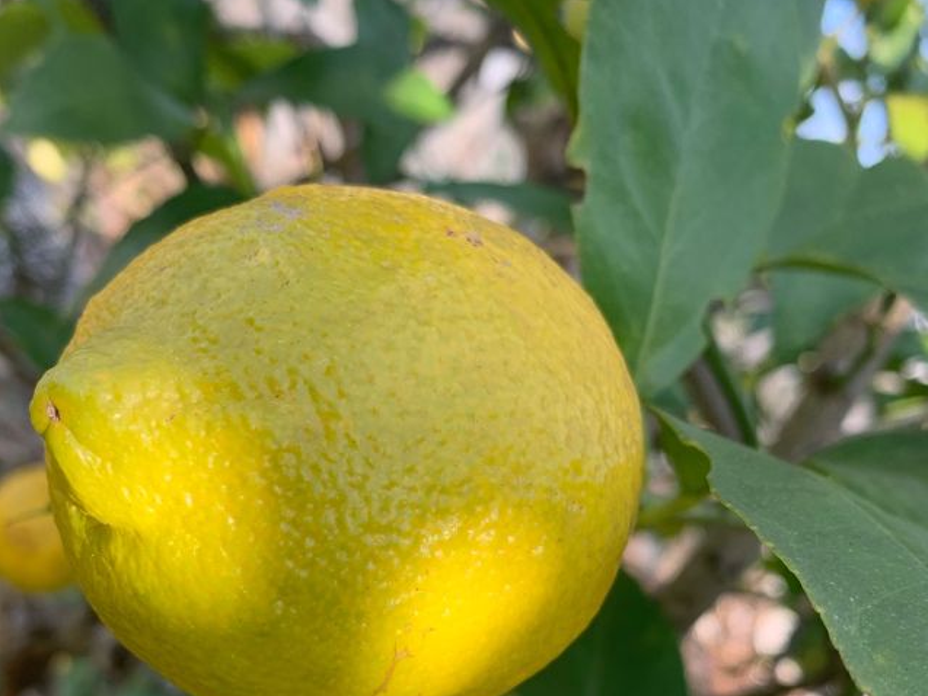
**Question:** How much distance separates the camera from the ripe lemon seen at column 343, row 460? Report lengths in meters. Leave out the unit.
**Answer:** 0.229

